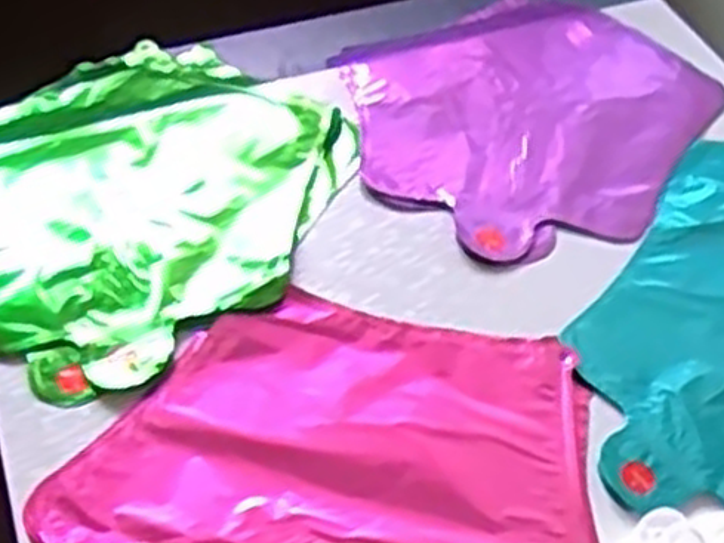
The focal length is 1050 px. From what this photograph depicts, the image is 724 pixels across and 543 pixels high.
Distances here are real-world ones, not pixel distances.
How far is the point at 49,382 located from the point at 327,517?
15.6cm

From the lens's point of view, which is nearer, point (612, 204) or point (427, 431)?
point (427, 431)

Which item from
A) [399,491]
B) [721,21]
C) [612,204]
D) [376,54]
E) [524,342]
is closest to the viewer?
[399,491]

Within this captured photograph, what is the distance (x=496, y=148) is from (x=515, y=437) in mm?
204

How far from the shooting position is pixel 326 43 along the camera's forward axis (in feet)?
2.370

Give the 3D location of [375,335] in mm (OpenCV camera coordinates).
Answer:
(7, 32, 529)

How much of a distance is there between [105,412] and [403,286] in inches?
6.40

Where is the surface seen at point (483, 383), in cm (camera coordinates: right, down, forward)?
(5.9, 5.5, 51.1)

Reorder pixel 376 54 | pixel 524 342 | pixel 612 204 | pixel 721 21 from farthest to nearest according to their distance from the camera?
pixel 721 21 → pixel 376 54 → pixel 612 204 → pixel 524 342

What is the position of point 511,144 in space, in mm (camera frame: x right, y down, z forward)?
(90, -76, 627)

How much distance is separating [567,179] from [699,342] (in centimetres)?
12.5

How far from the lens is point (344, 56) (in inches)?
27.84

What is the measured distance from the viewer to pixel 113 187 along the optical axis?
60.0 centimetres

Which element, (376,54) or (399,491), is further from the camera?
(376,54)

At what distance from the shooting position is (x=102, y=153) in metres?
0.619

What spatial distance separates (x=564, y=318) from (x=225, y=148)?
8.70 inches

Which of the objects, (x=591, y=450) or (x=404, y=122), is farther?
(x=404, y=122)

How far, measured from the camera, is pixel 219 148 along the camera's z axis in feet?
2.018

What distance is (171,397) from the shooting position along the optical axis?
1.640 ft

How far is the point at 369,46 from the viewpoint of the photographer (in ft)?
2.354

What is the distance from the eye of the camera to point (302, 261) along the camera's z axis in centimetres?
55.9

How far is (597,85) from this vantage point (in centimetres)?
66.3

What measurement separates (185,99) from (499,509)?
336 mm
